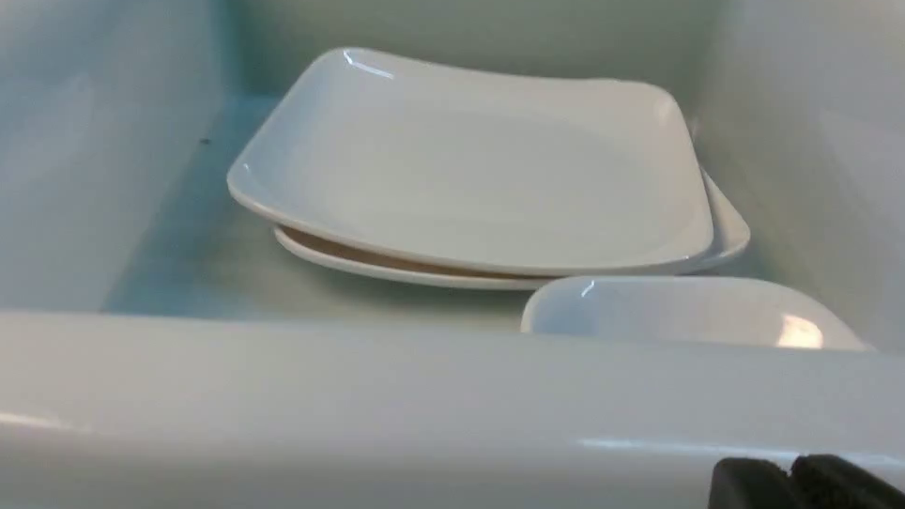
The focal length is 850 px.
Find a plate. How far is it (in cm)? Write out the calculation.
Location: (477, 169)
Edge pixels: (245, 148), (734, 208)
Size in the image = sqrt((734 - 245)^2 + (208 - 148)^2) = 493 px
Physical size ≈ 25.1 cm
Depth = focal length * physical size / size in the image = 850 * 25.1 / 493 = 43.3 cm
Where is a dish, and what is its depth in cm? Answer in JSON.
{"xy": [682, 312], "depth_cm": 32.6}
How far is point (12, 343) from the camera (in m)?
0.142
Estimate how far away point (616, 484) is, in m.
0.130
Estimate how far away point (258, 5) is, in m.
0.554
